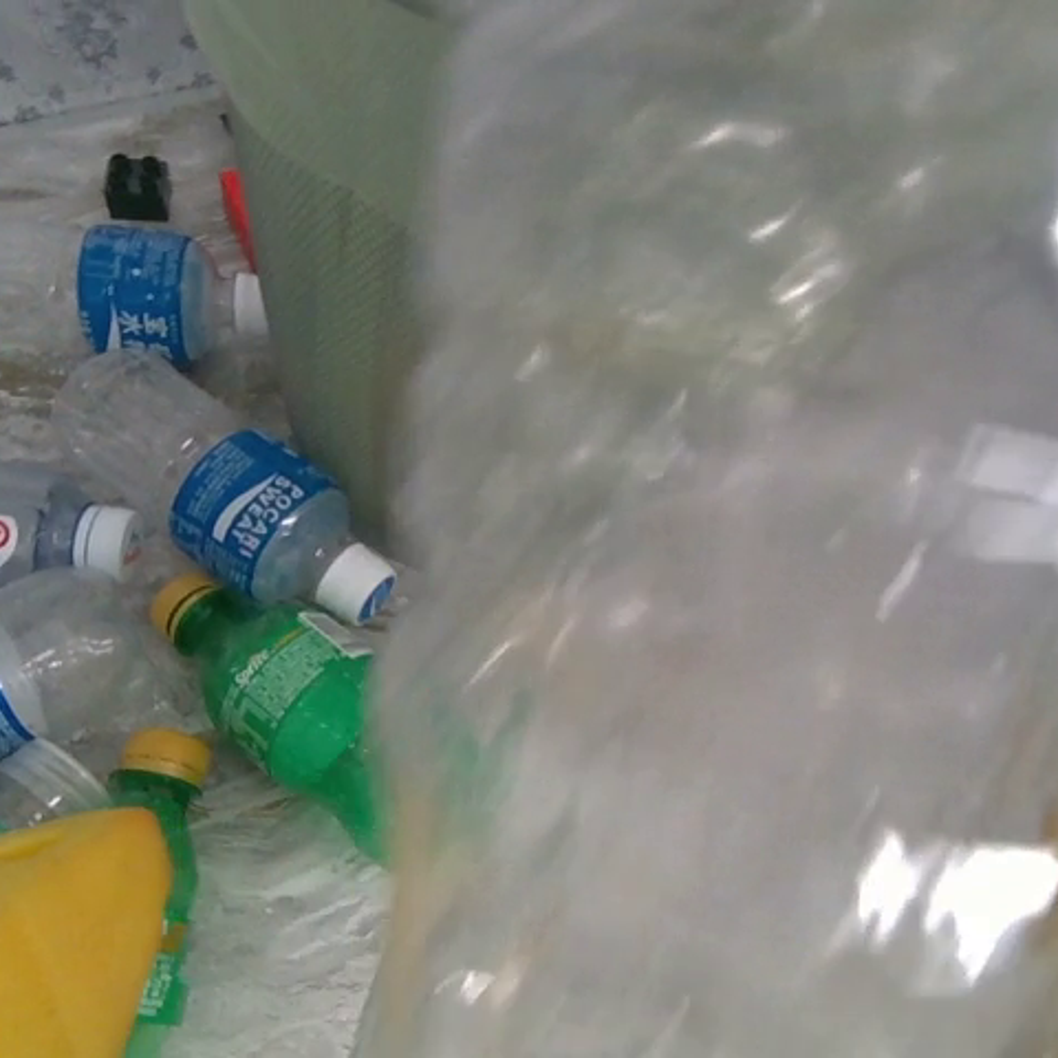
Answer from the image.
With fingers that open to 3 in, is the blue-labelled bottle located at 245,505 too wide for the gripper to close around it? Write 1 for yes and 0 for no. 0
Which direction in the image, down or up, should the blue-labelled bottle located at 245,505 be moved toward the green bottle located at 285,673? down
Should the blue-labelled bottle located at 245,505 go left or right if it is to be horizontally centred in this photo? right
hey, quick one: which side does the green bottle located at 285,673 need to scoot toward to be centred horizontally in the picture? right
